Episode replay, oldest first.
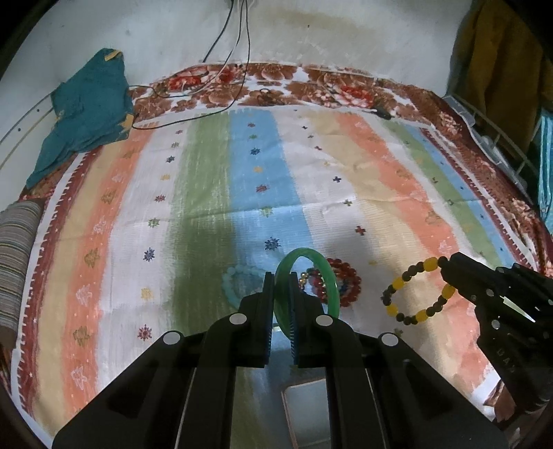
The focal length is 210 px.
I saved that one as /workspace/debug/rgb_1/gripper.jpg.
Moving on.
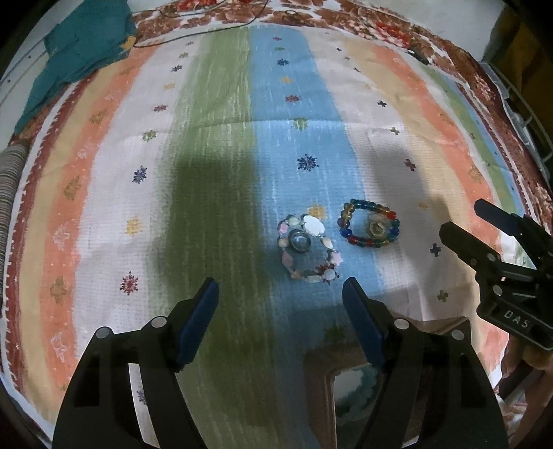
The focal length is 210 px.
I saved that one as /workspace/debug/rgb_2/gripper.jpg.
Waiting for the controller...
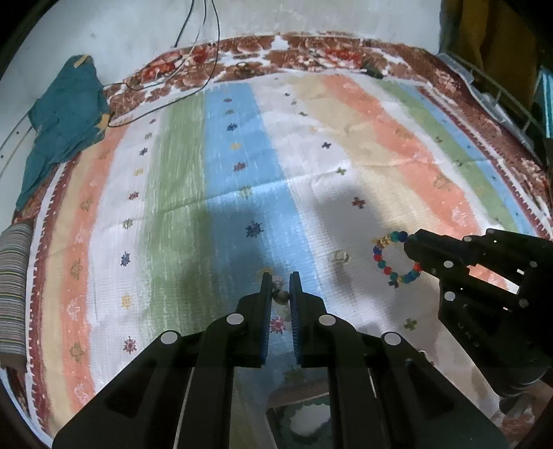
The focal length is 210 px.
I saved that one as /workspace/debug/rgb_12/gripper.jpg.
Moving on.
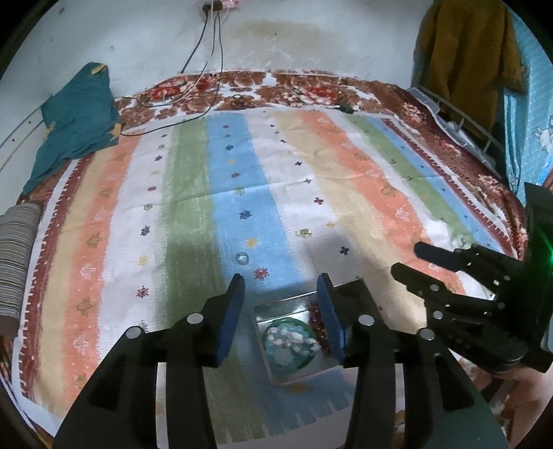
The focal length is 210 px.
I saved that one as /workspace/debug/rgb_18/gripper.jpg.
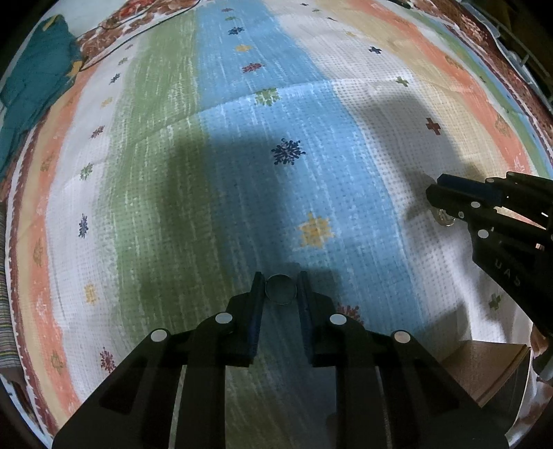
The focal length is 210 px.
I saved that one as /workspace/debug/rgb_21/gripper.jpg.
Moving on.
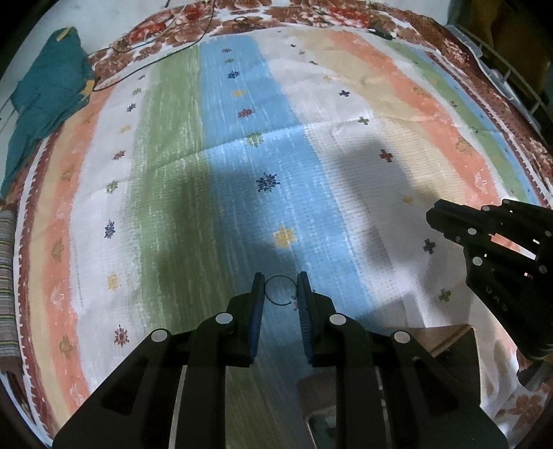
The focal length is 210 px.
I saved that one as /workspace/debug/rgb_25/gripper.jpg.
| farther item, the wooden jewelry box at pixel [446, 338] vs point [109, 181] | point [109, 181] |
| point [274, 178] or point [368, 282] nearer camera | point [368, 282] |
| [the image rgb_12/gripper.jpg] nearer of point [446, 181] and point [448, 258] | point [448, 258] |
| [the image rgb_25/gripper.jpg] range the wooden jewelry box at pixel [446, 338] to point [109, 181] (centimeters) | 43.5 |
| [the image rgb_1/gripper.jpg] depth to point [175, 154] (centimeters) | 41.2 |
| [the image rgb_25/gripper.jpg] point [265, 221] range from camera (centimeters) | 19.6 |
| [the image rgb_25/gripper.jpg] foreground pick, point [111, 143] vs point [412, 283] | point [412, 283] |
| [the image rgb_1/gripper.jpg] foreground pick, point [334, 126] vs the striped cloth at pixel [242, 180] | striped cloth at pixel [242, 180] |
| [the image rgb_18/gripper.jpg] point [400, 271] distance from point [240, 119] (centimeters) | 63.0 |
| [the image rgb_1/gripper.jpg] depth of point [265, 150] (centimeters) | 43.8 |
